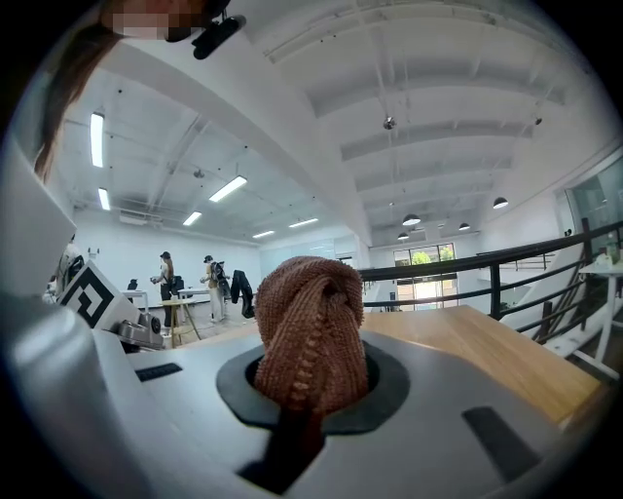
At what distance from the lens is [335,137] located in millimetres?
2728

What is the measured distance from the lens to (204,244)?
5743 mm

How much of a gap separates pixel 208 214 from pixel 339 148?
5.675 metres

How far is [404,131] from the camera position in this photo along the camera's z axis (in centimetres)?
236.0

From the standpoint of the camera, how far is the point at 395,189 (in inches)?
172.04

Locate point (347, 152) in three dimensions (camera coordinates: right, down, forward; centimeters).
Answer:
(75.9, -245.5, 318.1)

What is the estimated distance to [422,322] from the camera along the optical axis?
589 millimetres

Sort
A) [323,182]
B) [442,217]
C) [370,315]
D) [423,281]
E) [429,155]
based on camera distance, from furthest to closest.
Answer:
[423,281]
[442,217]
[429,155]
[323,182]
[370,315]

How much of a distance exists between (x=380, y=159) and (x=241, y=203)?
186.18 inches

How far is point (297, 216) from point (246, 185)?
2.685m

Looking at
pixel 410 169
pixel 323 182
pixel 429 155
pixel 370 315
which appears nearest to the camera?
pixel 370 315

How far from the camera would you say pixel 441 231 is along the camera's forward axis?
5.684 meters

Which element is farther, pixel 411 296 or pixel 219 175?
pixel 411 296

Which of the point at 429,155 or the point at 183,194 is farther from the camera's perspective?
the point at 183,194

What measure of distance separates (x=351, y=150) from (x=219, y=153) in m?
3.104

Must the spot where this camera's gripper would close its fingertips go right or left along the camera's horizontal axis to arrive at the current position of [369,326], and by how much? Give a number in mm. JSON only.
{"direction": "right", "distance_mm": 272}

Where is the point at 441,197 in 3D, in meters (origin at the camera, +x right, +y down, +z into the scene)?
(4.621, -2.031, 4.282)

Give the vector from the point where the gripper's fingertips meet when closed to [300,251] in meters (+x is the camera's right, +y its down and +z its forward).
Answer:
(-0.691, -0.071, 6.373)

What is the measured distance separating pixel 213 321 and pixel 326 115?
5436 millimetres

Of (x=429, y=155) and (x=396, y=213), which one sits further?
(x=396, y=213)

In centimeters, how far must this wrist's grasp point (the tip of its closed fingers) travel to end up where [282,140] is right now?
162.6

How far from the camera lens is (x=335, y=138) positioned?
9.024 ft

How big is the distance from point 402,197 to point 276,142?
5.233 m

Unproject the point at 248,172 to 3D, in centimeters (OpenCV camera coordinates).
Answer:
(-181.4, -213.8, 348.9)

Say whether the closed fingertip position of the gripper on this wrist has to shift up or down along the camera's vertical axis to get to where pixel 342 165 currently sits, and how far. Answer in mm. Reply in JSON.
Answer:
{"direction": "up", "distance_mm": 2242}

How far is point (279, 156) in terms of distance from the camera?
1309 millimetres

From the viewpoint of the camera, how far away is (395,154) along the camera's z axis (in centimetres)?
306.2
